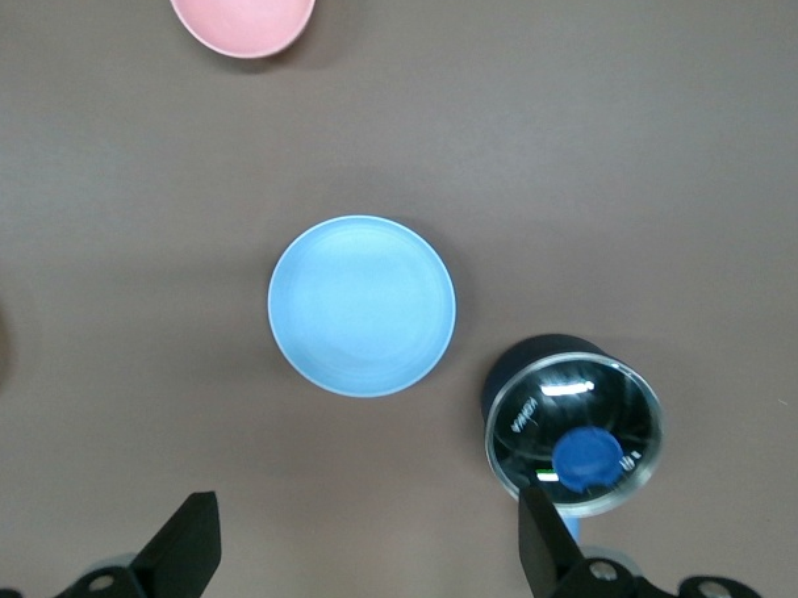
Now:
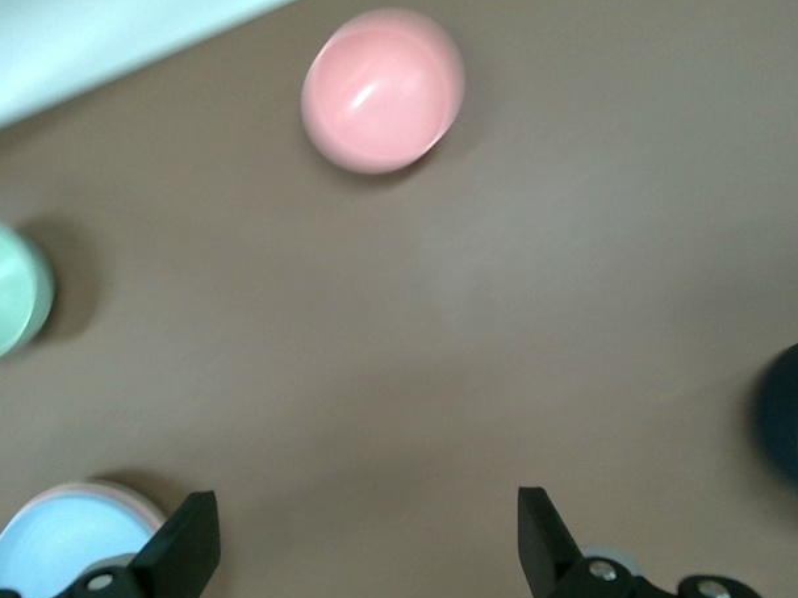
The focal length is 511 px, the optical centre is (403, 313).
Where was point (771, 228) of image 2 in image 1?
[574, 231]
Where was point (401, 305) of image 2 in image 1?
[233, 190]
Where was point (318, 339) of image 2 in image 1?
[151, 196]
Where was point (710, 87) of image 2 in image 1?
[573, 82]
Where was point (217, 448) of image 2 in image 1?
[39, 264]
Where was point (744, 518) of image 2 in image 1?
[463, 454]
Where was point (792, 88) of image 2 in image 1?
[641, 111]
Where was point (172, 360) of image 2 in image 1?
[9, 170]
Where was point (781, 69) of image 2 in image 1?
[639, 88]
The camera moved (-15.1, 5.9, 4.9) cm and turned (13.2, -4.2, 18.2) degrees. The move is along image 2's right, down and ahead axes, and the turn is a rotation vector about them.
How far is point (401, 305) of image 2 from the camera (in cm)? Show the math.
In image 1: (233, 190)
Lens distortion: small
Without the rotation = (233, 190) rotated by (-13.2, 4.2, -18.2) degrees = (265, 360)
Disparity in x = 265 - 401 = -136 px
Pixels from centre = 265 - 403 = -138 px
Depth = (focal length * move right - pixels from centre * move ahead) / disparity = (511 * (-15.1) - (-138) * 4.9) / (-136) = (-7716.1 - (-676.2)) / (-136) = -7039.9 / (-136) = 51.8 cm
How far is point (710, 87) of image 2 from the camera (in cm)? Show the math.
In image 1: (573, 82)
Lens distortion: small
Without the rotation = (573, 82) rotated by (-13.2, 4.2, -18.2) degrees = (540, 164)
Disparity in x = 540 - 710 = -170 px
Pixels from centre = 540 - 403 = 137 px
Depth = (focal length * move right - pixels from centre * move ahead) / disparity = (511 * (-15.1) - 137 * 4.9) / (-170) = (-7716.1 - 671.3) / (-170) = -8387.4 / (-170) = 49.3 cm
